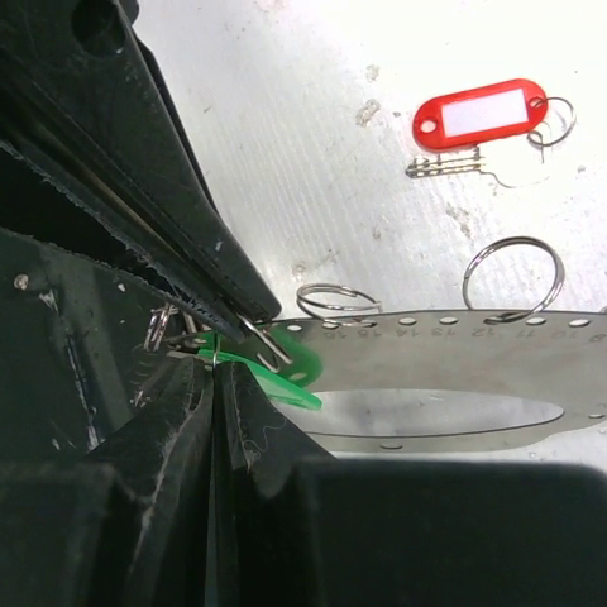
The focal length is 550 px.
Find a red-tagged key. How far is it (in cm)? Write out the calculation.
Position in the image: (478, 114)
Edges: (474, 89), (486, 142)
Size in pixels = sqrt((486 - 474)^2 + (142 - 89)^2) = 54 px
Actual size ≈ 2.2 cm
Depth = focal length * actual size / size in pixels = 550 * 2.2 / 54 = 22.4 cm
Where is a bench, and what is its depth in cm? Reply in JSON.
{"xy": [349, 127], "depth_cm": 23.5}
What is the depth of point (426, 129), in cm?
22.5
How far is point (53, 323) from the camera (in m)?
0.286
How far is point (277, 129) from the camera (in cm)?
24.6
